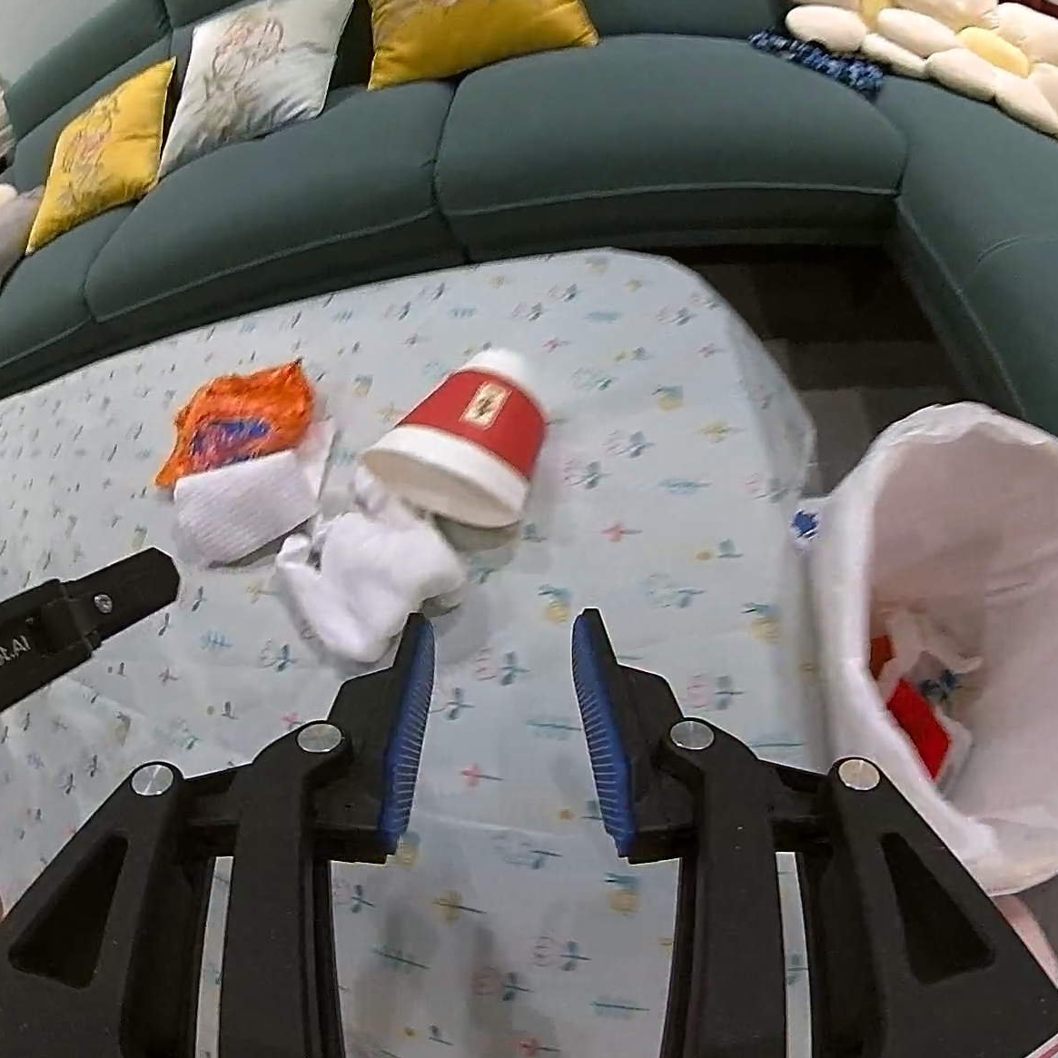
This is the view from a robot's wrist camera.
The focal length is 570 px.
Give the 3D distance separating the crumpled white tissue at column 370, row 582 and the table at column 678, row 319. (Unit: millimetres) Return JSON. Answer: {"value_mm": 250}
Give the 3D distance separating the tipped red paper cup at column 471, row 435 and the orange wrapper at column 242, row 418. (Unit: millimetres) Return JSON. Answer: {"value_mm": 189}
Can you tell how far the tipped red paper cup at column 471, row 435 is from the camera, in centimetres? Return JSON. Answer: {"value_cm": 27.1}
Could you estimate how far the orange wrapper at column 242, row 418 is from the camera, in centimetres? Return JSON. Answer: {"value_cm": 36.1}
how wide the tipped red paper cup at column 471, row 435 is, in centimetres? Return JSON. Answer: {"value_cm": 8.6}
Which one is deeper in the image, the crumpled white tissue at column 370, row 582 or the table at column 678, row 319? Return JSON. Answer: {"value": "table"}
